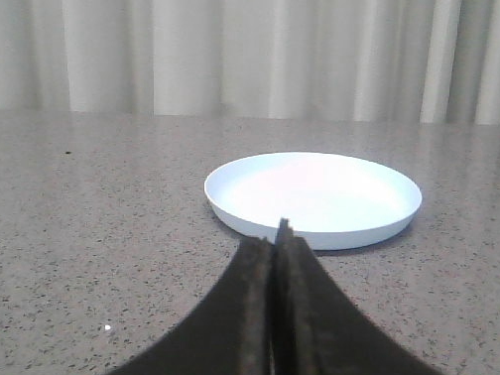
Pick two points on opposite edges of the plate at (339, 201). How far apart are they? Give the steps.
Physical size ≈ 17.5 cm
Opposite edges: (207, 196), (419, 205)
Apparent size = √((419 − 207)² + (205 − 196)²) = 212 px
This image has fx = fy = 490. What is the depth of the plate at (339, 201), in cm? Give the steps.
Depth = focal length × physical size ÷ apparent size = 490 × 17.5 ÷ 212 = 40.4 cm
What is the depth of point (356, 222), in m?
0.397
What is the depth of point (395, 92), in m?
0.761
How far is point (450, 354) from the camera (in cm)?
25.1
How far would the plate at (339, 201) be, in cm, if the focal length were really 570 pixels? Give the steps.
Depth = focal length × physical size ÷ apparent size = 570 × 17.5 ÷ 212 = 47.1 cm
